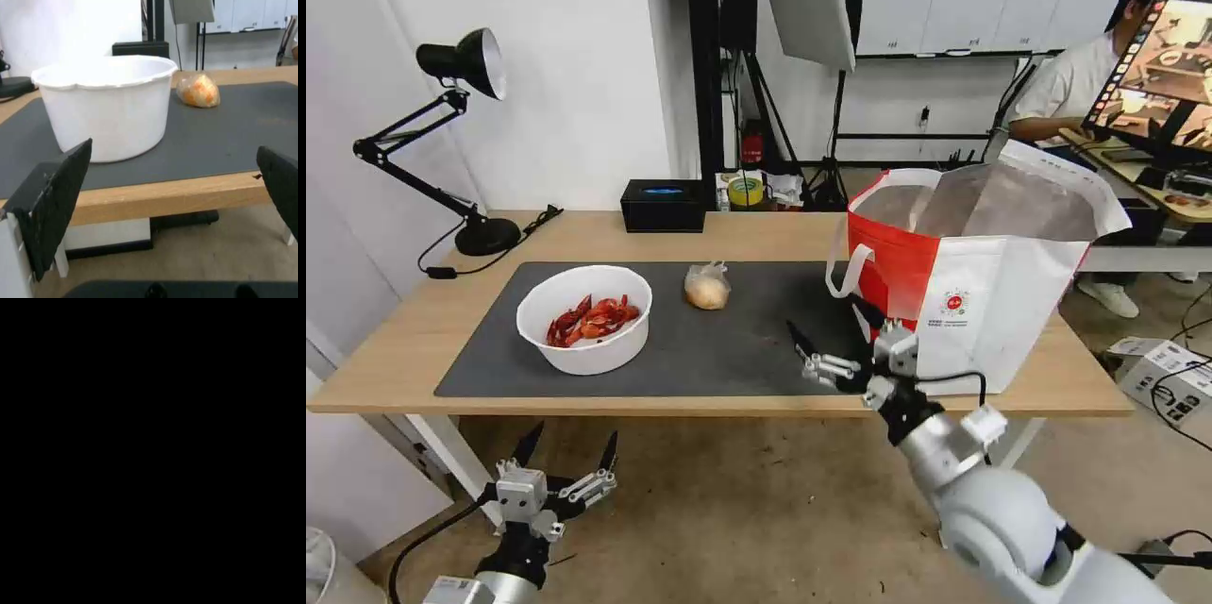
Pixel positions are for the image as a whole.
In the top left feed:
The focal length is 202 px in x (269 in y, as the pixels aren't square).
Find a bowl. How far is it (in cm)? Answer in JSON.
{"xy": [108, 104], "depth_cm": 26.8}
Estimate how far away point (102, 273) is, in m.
1.07
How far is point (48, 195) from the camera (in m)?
0.09
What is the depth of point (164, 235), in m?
1.24
